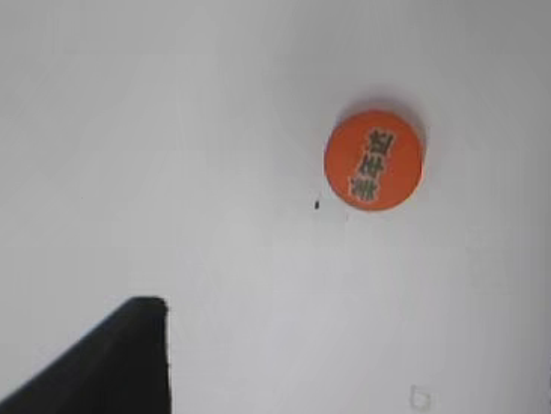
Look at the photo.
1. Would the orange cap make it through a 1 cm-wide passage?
no
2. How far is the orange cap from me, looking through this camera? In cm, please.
20 cm
